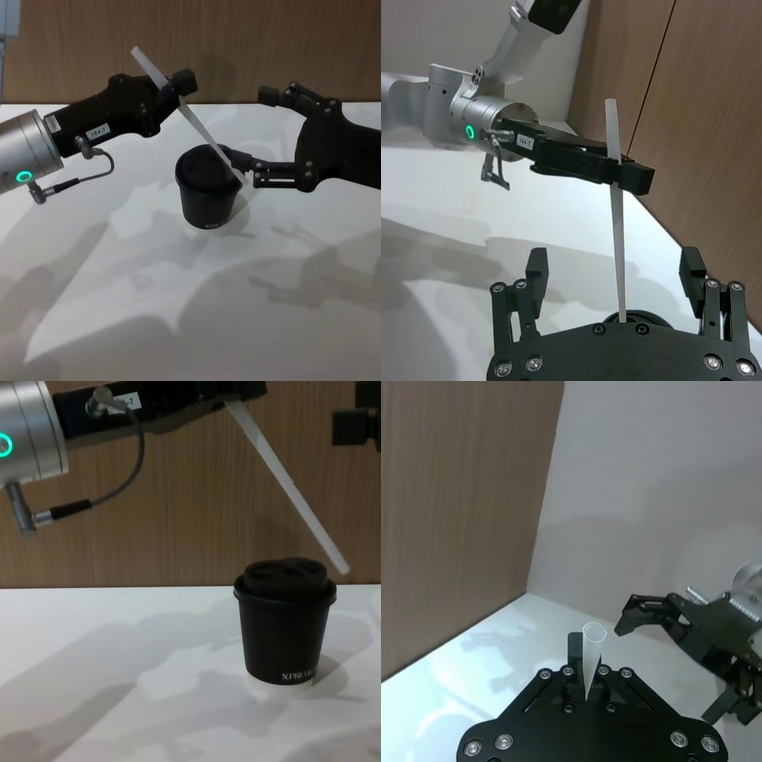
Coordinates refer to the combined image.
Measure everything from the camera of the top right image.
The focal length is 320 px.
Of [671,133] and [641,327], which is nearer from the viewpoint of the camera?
[641,327]

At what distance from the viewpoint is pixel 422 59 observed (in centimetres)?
83.2

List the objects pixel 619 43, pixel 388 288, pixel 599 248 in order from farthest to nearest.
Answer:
1. pixel 619 43
2. pixel 599 248
3. pixel 388 288

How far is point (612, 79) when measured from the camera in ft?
2.609

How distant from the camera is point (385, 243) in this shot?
47.6cm

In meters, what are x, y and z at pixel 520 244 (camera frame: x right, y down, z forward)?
(-0.082, 0.088, 0.531)

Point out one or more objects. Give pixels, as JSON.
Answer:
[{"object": "straw", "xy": [617, 230]}]

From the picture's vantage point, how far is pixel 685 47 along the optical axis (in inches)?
22.06

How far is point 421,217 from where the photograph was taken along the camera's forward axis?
1.772 feet

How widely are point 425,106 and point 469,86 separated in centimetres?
6.1

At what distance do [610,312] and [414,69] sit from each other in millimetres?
766

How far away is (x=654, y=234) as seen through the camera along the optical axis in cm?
63.0

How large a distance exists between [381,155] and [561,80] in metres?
0.540

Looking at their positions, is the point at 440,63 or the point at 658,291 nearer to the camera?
the point at 658,291

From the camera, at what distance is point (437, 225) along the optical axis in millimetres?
529

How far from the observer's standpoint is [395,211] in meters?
0.537

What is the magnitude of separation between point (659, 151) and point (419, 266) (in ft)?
1.546

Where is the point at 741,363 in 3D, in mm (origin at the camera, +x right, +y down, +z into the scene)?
(56, 57, 101)
